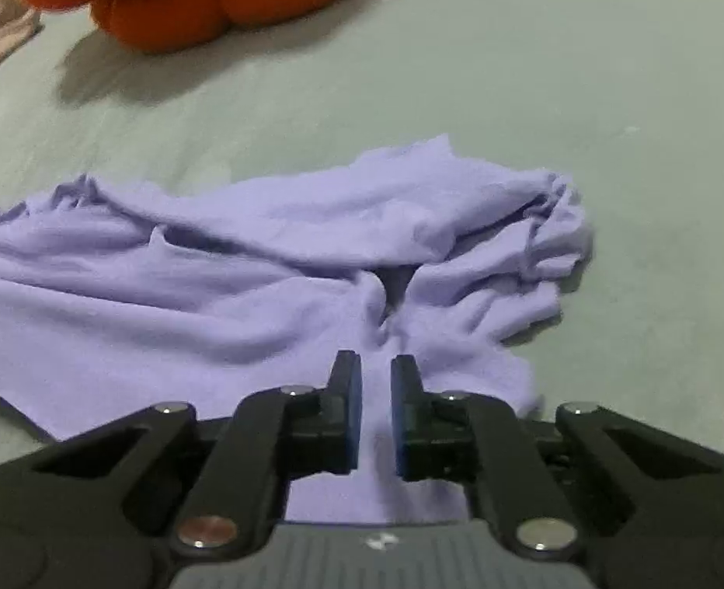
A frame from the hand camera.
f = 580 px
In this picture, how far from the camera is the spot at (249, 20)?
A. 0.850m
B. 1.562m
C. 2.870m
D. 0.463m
D

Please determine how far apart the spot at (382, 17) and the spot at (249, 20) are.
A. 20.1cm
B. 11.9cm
B

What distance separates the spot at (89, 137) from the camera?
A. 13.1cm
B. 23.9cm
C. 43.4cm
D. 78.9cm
C

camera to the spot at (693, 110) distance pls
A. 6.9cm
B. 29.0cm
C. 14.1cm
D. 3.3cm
B

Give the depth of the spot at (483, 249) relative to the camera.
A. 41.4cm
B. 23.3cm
B

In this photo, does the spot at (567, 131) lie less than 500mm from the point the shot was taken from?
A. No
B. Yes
B

